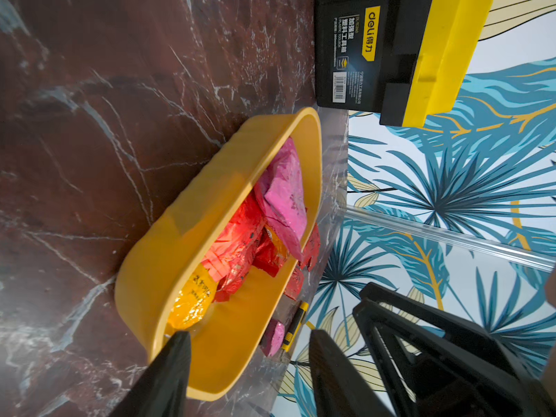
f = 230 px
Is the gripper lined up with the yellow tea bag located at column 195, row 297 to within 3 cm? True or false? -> false
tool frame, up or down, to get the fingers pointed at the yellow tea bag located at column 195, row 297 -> down
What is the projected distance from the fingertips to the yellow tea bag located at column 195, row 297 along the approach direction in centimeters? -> 6.3 cm
